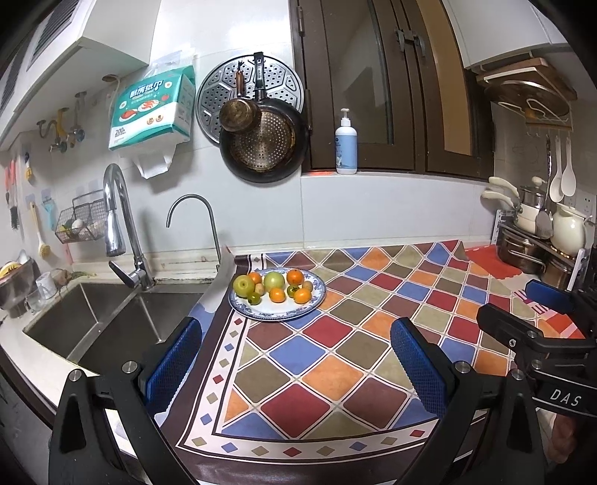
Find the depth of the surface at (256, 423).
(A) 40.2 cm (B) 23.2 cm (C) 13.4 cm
(B) 23.2 cm
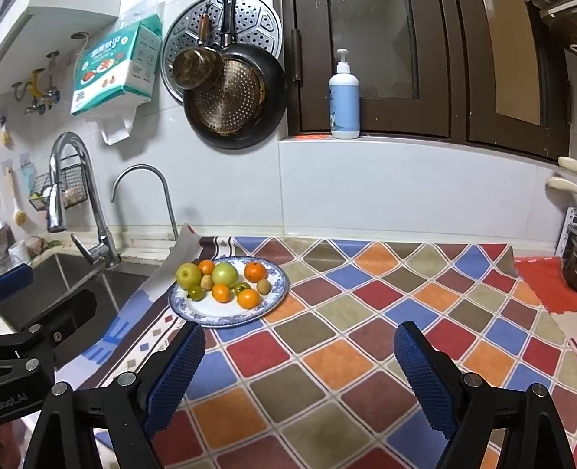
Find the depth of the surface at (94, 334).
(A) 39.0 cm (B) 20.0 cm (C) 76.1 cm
(A) 39.0 cm
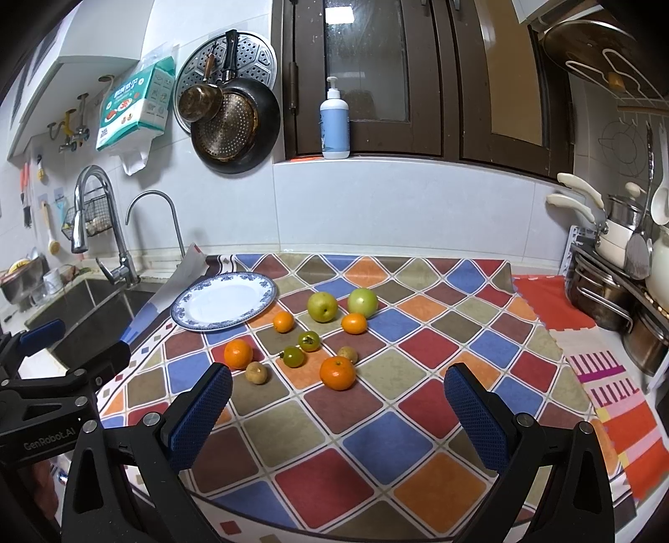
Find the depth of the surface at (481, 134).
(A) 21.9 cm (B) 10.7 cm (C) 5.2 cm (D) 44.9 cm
(D) 44.9 cm
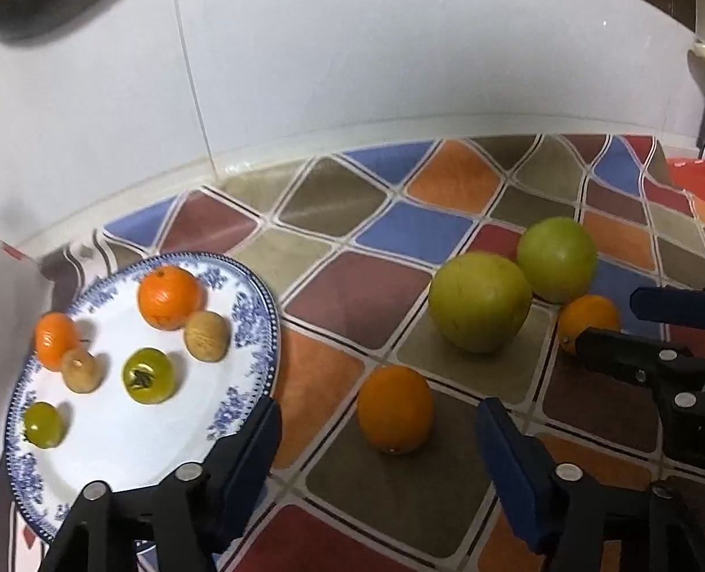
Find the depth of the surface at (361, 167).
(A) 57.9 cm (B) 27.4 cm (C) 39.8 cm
(B) 27.4 cm
